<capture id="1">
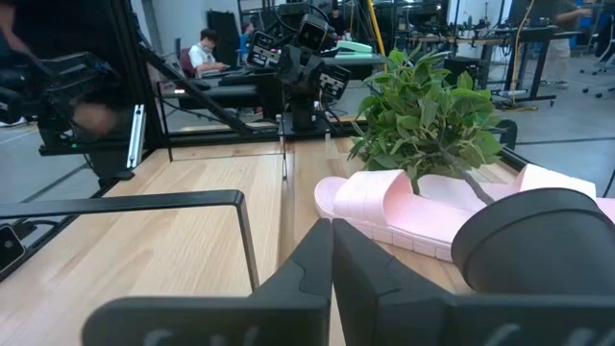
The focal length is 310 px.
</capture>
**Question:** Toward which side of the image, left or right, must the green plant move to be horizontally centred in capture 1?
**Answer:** left

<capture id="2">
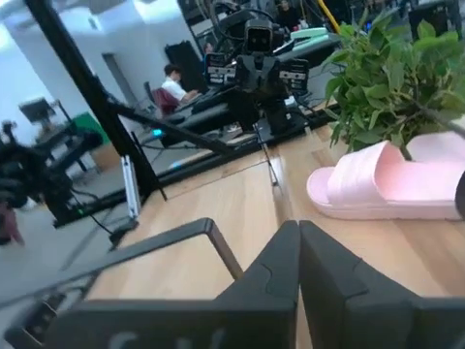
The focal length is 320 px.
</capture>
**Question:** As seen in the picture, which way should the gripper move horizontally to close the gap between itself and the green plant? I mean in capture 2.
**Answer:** right

